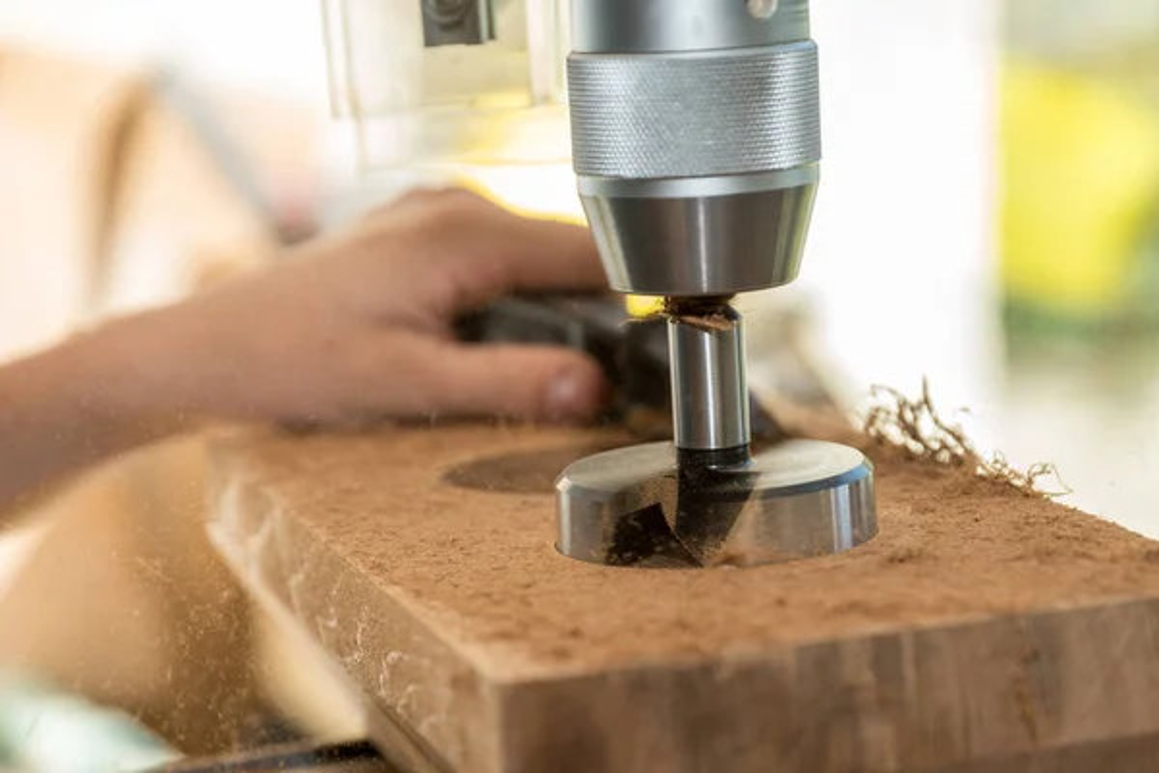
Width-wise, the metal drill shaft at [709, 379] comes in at 1.2 centimetres.
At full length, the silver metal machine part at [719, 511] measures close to 5.0 centimetres.
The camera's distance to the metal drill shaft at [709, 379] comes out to 40.8 centimetres.
